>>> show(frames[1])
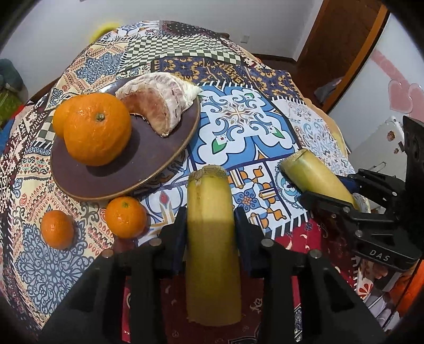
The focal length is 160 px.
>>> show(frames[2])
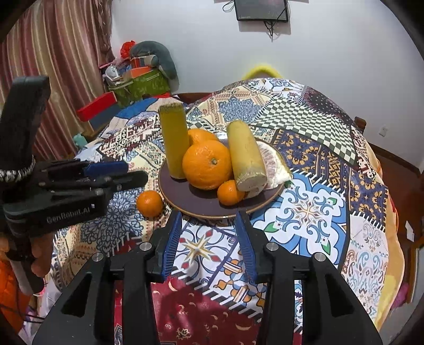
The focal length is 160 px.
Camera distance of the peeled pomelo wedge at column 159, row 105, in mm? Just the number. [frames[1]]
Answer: 143
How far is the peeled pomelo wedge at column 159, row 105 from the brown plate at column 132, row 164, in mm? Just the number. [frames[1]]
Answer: 61
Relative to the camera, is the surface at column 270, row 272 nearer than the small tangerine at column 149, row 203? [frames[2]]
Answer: Yes.
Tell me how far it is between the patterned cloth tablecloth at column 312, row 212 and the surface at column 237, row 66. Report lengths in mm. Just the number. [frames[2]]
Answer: 1412
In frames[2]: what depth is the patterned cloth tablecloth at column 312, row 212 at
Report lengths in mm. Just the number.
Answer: 173
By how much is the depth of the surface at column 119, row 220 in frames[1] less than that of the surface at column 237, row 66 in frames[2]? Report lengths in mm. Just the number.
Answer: 1078
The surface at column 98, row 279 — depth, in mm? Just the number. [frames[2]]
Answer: 49
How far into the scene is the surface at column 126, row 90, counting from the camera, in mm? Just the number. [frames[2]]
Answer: 1309
